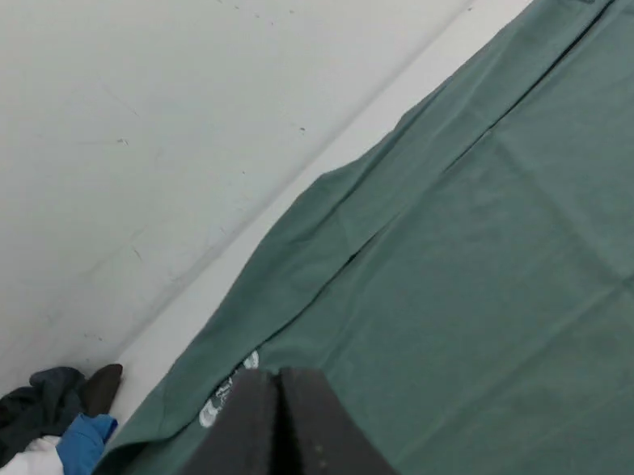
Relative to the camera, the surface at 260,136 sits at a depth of 32.3 inches.
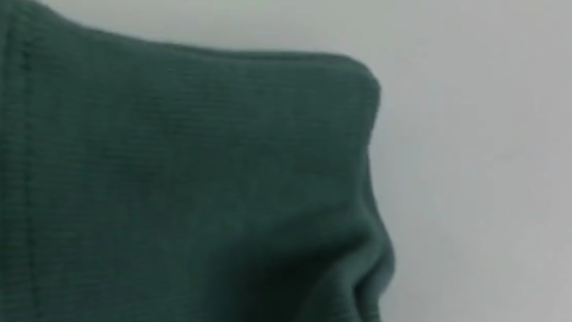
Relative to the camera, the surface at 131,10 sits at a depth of 5.8 inches.
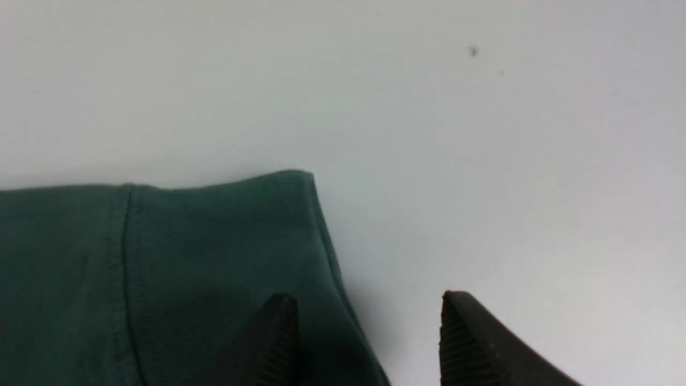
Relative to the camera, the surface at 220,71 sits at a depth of 6.6 inches.
